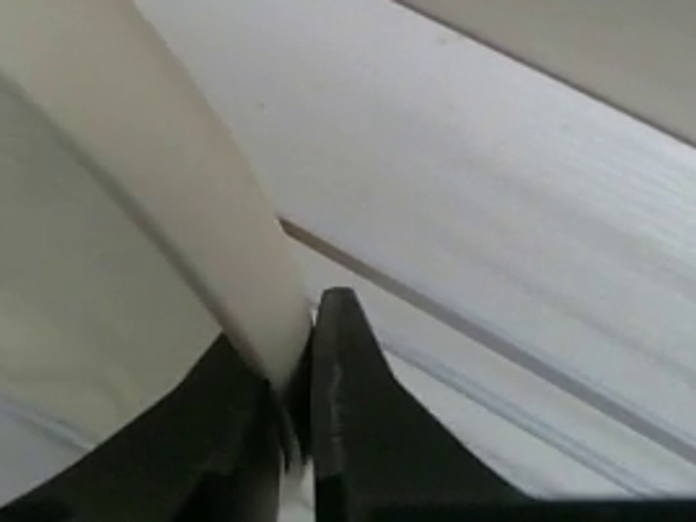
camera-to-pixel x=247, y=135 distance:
327 mm
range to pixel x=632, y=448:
297 mm
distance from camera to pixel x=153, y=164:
99 mm
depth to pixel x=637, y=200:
319 mm
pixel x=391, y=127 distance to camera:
327 mm
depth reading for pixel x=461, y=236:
316 mm
